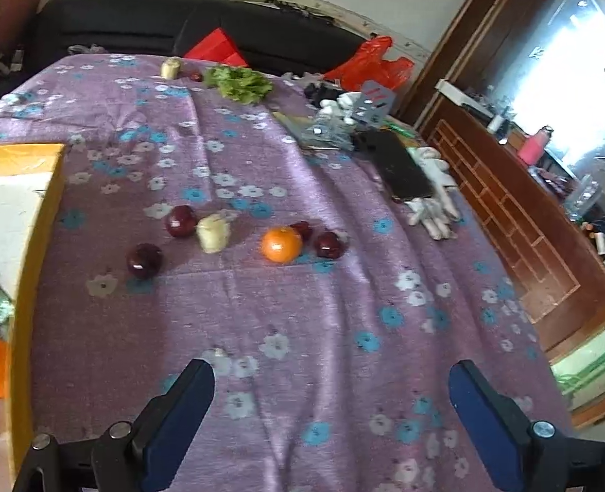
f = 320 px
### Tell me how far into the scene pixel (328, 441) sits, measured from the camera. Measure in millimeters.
Roughly 188 mm.

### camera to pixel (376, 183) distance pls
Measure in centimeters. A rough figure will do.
Pixel (376, 183) sits about 46 cm away.

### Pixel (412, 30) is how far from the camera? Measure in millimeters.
Depth: 1504 mm.

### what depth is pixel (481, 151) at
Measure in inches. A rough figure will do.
The camera is 42 in from pixel (481, 151).

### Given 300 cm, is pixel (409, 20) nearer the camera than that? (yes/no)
Yes

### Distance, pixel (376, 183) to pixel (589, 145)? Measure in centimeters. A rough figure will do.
The distance is about 167 cm.

